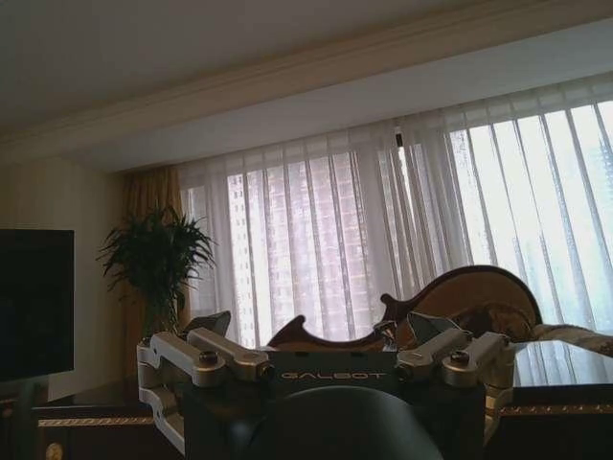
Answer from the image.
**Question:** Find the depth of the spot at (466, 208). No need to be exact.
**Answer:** Somewhere near 276 centimetres.

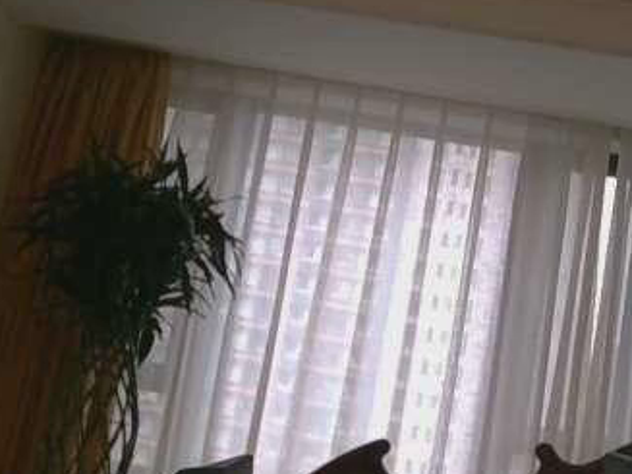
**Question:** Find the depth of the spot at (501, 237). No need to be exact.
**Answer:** Somewhere near 316 centimetres.

